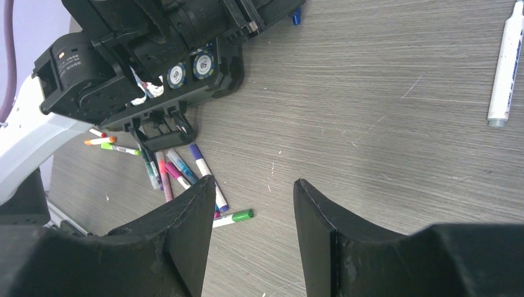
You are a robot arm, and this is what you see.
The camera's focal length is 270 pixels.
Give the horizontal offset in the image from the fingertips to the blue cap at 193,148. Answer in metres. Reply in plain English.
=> The off-center distance of the blue cap at 193,148 from the gripper centerline is 0.101 m left.
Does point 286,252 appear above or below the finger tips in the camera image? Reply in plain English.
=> In the camera image, point 286,252 is below the finger tips.
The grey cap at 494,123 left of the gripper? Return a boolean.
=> false
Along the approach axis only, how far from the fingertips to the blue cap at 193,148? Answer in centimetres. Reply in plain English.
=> Ignoring sideways offset, the blue cap at 193,148 is ahead of the fingertips along the gripper's pointing direction by 20.0 cm.
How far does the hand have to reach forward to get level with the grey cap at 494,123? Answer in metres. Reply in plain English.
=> For the fingertips to be even with the grey cap at 494,123, the arm must advance 0.086 m.
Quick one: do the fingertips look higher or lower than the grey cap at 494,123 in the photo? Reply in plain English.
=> The fingertips are lower in the photo.
